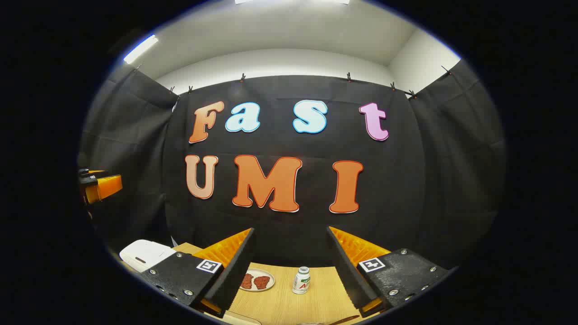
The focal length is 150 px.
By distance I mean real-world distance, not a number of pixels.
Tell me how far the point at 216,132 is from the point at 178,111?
1.768 ft

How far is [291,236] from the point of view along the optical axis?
68.1cm

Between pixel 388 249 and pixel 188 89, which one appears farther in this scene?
pixel 188 89

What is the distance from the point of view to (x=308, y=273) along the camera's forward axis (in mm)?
368

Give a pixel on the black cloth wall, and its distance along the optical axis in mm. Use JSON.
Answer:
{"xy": [406, 189], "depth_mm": 654}

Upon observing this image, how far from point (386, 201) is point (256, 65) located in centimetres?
145.9

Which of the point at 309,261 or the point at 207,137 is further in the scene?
the point at 207,137

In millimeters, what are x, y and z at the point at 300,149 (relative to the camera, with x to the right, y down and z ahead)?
(49, -89, 729)

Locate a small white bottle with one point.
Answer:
[301, 280]

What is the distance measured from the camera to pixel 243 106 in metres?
0.780

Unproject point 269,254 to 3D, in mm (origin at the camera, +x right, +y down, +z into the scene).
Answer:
(-118, 584, 676)

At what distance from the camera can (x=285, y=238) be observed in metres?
0.683

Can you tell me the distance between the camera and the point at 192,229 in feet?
2.373

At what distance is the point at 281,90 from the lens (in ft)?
2.575

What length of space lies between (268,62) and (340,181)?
1167 millimetres

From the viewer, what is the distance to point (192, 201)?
0.740 m

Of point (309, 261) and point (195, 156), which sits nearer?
point (309, 261)

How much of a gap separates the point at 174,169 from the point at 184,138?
0.829 feet

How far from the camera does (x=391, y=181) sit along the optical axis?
677 millimetres
